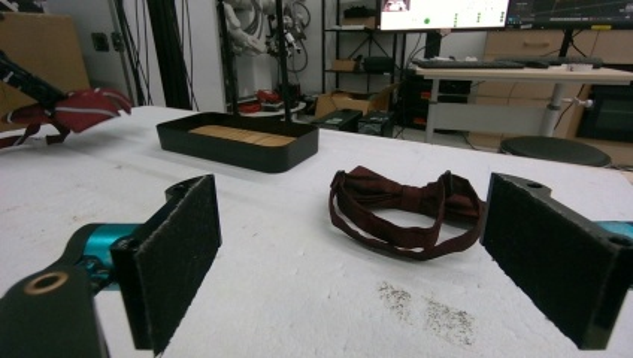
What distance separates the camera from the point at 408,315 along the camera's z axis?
0.554ft

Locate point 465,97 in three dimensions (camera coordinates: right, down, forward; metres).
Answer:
(1.125, -0.612, 2.451)

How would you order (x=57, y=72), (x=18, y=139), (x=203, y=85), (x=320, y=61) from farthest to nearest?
(x=320, y=61) → (x=203, y=85) → (x=57, y=72) → (x=18, y=139)

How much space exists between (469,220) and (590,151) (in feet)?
3.781

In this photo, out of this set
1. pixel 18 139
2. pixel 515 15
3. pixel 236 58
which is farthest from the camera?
pixel 236 58

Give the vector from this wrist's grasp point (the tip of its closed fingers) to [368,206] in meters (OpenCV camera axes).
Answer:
(0.034, 0.017, 0.157)

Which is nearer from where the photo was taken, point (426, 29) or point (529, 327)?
point (529, 327)

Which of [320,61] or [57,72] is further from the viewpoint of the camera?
[320,61]

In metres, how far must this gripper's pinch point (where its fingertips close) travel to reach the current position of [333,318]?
0.087

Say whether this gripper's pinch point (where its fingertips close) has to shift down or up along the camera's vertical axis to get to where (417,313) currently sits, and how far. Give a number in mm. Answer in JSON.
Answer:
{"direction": "down", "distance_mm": 65}

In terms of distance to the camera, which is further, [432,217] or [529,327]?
[432,217]

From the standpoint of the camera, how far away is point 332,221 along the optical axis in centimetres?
23.7

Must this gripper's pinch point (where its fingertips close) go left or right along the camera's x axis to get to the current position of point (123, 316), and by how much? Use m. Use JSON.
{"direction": "left", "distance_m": 0.111}

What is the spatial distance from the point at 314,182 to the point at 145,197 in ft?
0.514

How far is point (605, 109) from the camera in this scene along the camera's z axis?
200.3 centimetres

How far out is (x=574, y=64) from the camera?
1.323 metres

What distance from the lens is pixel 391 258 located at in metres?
0.213

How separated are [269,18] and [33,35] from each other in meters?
1.813

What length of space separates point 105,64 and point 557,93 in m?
2.572

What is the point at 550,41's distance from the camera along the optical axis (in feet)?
6.564

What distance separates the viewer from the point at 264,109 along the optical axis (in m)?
2.981

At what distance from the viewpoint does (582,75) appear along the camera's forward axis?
120.3 centimetres

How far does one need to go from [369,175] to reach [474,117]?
1.732 metres

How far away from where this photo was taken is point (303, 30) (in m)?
3.256

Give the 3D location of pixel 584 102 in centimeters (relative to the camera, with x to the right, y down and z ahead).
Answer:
(126.4, -36.0, 151.9)

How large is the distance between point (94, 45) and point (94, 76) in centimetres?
20.9

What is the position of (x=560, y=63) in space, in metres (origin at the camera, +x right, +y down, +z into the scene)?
(1.096, -0.517, 1.446)
